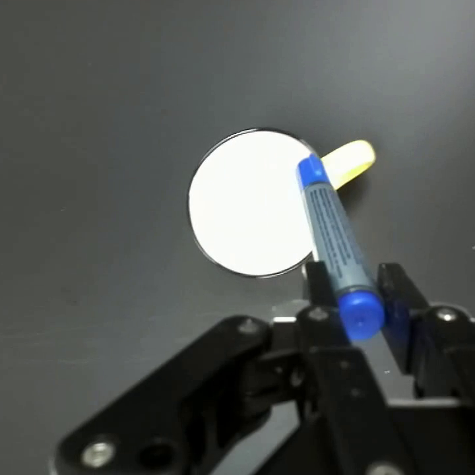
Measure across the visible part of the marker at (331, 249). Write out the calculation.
Physical size ≈ 1.7 cm
Opposite edges: (314, 256), (355, 240)
Size in pixels = sqrt((355 - 314)^2 + (256 - 240)^2) = 44 px
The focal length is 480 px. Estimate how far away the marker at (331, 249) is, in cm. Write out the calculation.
Depth = focal length * physical size / size in pixels = 480 * 1.7 / 44 = 18.5 cm
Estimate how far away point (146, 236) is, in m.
0.412
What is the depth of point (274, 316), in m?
0.389
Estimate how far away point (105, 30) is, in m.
0.419
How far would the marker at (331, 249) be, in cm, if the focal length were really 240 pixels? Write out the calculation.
Depth = focal length * physical size / size in pixels = 240 * 1.7 / 44 = 9.3 cm
